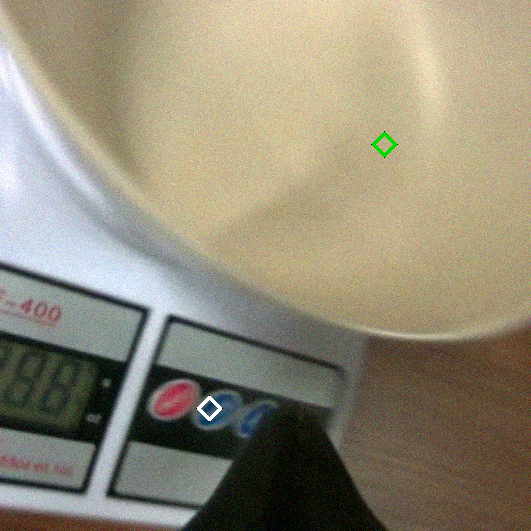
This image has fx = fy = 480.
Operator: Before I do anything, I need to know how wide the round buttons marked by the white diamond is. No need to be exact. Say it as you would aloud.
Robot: twelve millimetres
